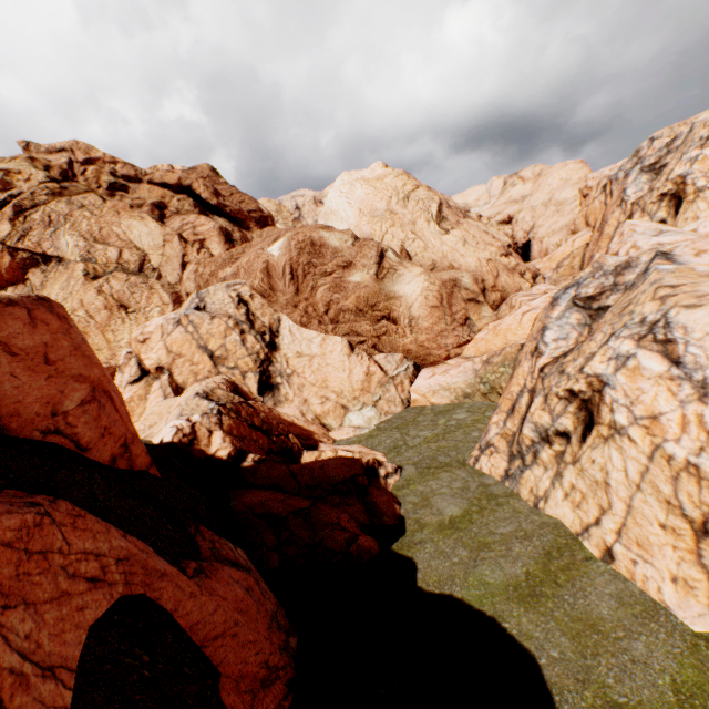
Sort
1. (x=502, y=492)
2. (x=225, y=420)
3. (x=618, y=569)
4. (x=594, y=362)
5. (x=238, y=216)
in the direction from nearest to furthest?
(x=618, y=569) < (x=594, y=362) < (x=502, y=492) < (x=225, y=420) < (x=238, y=216)

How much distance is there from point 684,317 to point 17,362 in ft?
44.8

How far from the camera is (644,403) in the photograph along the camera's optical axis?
8188 millimetres

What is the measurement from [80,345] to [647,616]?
13188 mm

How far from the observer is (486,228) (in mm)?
37031

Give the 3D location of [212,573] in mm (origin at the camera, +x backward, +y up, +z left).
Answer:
(-6816, -4207, 2737)

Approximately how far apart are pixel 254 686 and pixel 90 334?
1195 inches

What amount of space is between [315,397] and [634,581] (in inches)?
717

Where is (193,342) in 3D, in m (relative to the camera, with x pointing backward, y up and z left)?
(-24.62, 0.81, 11.20)

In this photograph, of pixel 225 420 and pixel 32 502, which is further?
pixel 225 420

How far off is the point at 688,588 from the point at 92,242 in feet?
133

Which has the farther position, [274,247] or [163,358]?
[274,247]

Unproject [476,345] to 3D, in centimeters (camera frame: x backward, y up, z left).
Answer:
(-2609, 69, -901)

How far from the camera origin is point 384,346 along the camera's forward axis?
86.8 ft

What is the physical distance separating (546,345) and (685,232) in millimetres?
7424

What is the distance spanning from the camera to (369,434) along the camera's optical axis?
20.5m

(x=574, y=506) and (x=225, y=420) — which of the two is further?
(x=225, y=420)

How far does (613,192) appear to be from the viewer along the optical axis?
141 ft

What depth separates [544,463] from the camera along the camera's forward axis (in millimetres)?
11109

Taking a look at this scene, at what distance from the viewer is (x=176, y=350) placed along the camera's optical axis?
24703 millimetres

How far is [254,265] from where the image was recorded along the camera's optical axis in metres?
27.2

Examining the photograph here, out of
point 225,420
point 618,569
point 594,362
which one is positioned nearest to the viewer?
point 618,569

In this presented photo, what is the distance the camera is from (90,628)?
13.9 feet
